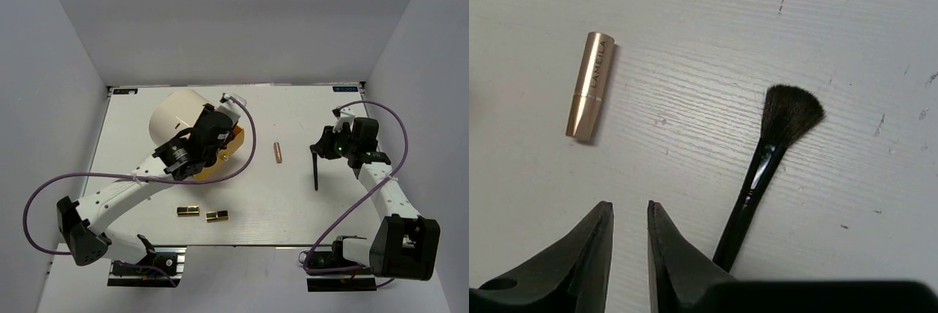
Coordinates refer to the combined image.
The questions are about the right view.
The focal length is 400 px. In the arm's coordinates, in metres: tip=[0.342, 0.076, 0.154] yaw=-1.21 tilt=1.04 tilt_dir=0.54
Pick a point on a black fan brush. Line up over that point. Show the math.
Black fan brush: at (770, 156)
Where the gripper would land: (695, 215)
Gap right in the picture ≈ 0.051 m
Gap up in the picture ≈ 0.039 m
Picture right, in the arm's axes = (cos(yaw), sin(yaw)) = (cos(-1.21), sin(-1.21)) = (0.353, -0.936)
Picture up, in the arm's axes = (-sin(yaw), cos(yaw)) = (0.936, 0.353)
Move = gap right · picture right + gap up · picture up = 0.051 · (0.353, -0.936) + 0.039 · (0.936, 0.353) = (0.055, -0.034) m
Goal = tip + move = (0.342, 0.076) + (0.055, -0.034) = (0.397, 0.042) m
Distance to move = √(0.055² + (-0.034)²) = 0.065 m
Already lined up (within 0.02 m)? 0.065 ≥ 0.02, so no
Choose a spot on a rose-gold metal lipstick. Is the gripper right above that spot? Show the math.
Rose-gold metal lipstick: at (591, 86)
Where the gripper would land: (695, 215)
Gap right in the picture ≈ -0.074 m
Gap up in the picture ≈ 0.093 m
Picture right, in the arm's axes = (cos(yaw), sin(yaw)) = (cos(-1.21), sin(-1.21)) = (0.353, -0.936)
Picture up, in the arm's axes = (-sin(yaw), cos(yaw)) = (0.936, 0.353)
Move = gap right · picture right + gap up · picture up = -0.074 · (0.353, -0.936) + 0.093 · (0.936, 0.353) = (0.061, 0.102) m
Goal = tip + move = (0.342, 0.076) + (0.061, 0.102) = (0.403, 0.178) m
Distance to move = √(0.061² + 0.102²) = 0.119 m
Lined up (within 0.02 m)? 0.119 ≥ 0.02, so no
